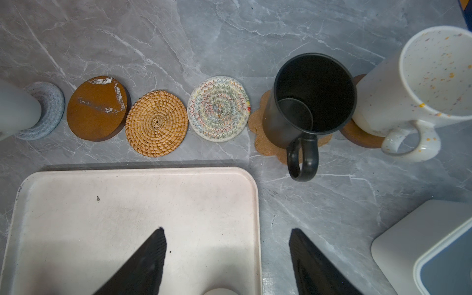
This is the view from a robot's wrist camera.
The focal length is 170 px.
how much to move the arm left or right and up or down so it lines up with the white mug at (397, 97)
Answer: I'd say 168 mm right and 51 mm up.
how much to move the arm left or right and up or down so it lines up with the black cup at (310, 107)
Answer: I'd say 123 mm right and 21 mm up.
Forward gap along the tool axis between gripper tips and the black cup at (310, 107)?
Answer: Still 181 mm.
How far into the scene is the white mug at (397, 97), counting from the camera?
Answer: About 165 mm from the camera.
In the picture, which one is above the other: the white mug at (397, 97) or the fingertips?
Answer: The white mug at (397, 97) appears above the fingertips in the picture.
